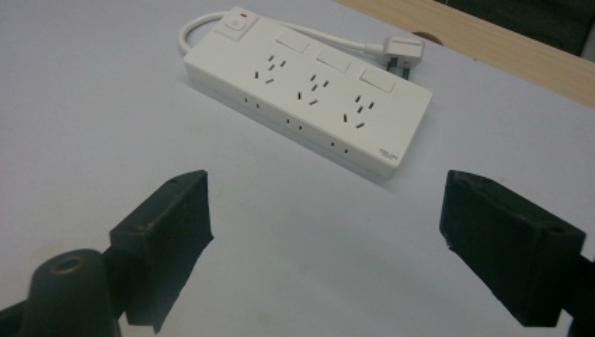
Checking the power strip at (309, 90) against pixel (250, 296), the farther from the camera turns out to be the power strip at (309, 90).
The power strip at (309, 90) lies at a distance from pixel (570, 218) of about 23.9 centimetres.
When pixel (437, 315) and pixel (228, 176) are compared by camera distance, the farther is pixel (228, 176).
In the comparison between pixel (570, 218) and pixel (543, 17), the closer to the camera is pixel (570, 218).
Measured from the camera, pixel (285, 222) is 24.1 centimetres away.
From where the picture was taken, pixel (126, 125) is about 27.4 centimetres away.
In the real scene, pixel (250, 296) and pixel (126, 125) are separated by 18.6 centimetres, point to point.
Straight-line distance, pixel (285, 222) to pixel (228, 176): 6.2 centimetres.
